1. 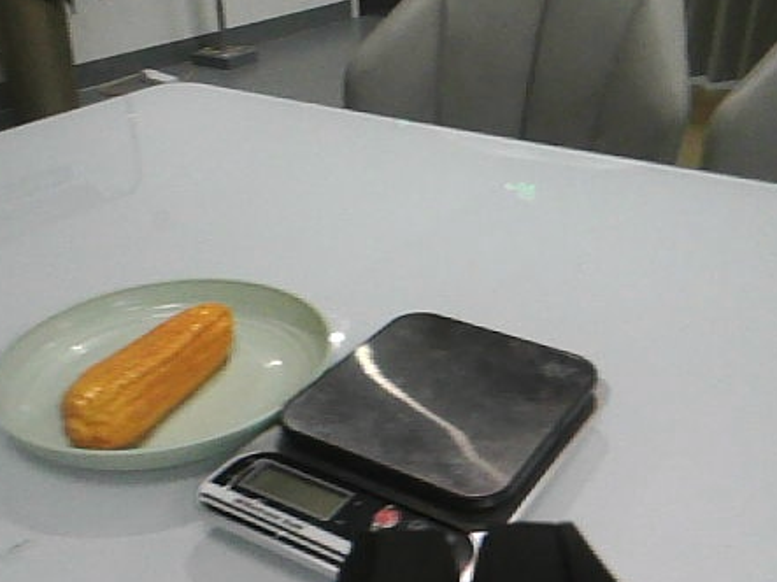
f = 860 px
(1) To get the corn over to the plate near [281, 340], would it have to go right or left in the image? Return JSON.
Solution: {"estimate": "right"}
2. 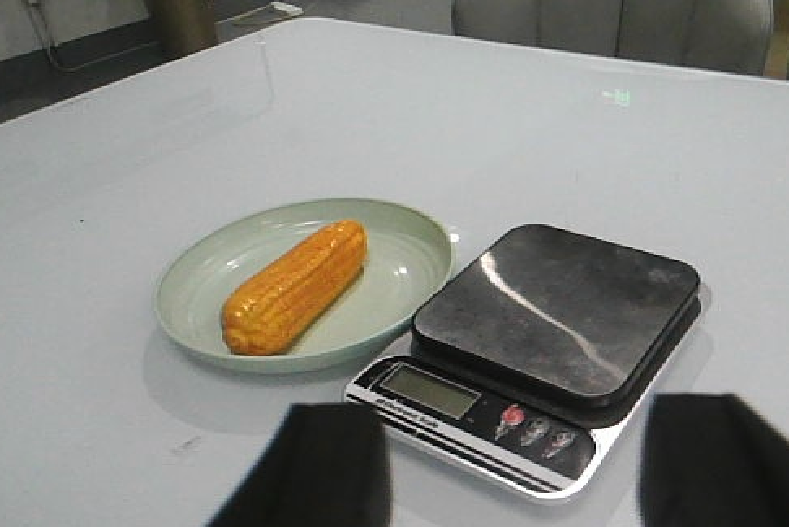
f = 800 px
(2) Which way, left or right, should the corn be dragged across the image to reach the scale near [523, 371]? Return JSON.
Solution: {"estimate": "right"}
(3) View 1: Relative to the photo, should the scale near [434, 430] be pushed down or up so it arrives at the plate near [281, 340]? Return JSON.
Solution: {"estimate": "up"}
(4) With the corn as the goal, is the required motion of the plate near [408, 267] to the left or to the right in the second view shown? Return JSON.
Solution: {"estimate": "left"}
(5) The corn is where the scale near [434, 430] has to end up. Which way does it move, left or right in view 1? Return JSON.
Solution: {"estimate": "left"}
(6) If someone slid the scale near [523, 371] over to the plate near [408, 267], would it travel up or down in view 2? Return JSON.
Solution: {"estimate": "up"}
